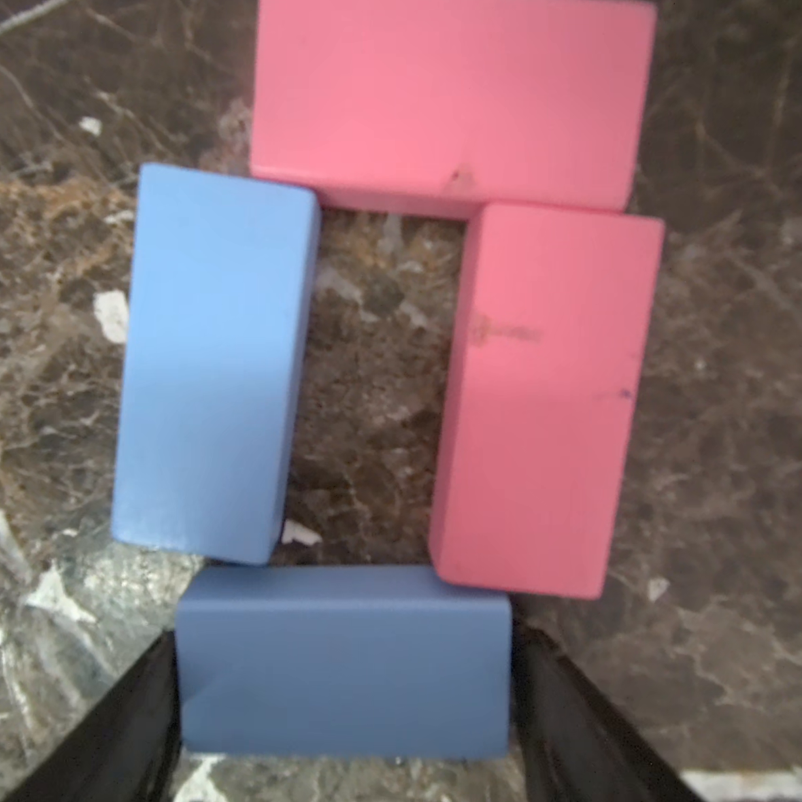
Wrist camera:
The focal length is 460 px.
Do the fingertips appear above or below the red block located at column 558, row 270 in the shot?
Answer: In the shot, the fingertips are below the red block located at column 558, row 270.
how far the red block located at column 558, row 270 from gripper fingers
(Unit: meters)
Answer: Distance is 0.080 meters.
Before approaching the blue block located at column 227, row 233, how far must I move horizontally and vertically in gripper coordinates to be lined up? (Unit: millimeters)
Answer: It's 20 millimeters to the left and 77 millimeters up in the gripper's frame.
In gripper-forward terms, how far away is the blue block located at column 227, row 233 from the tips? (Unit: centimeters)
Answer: Around 1.5 centimeters to go.
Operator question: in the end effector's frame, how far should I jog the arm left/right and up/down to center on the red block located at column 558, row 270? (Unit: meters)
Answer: To center the red block located at column 558, row 270 on the tool axis, the gripper moves 0.033 meters to the right and 0.072 meters up.
